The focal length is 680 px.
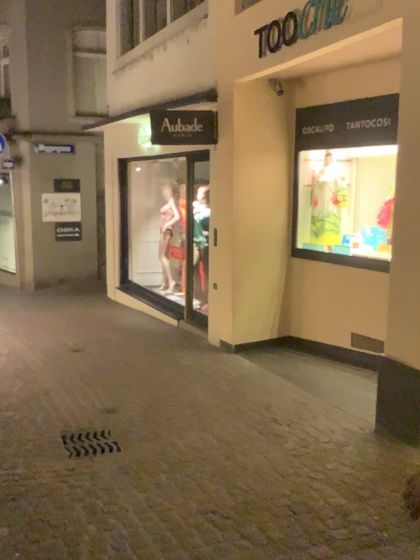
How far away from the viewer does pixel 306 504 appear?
3.55 metres

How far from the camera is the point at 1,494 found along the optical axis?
12.0 ft

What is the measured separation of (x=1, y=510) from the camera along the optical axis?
347 cm

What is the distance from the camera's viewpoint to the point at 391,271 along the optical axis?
4544 millimetres

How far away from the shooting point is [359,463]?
4.09m

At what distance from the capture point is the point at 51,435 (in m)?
4.68

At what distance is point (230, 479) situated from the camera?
390cm

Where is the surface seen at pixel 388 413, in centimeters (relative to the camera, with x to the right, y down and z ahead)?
(119, 89, 456)

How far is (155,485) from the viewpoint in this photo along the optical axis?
3.83 metres

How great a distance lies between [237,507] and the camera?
353 centimetres
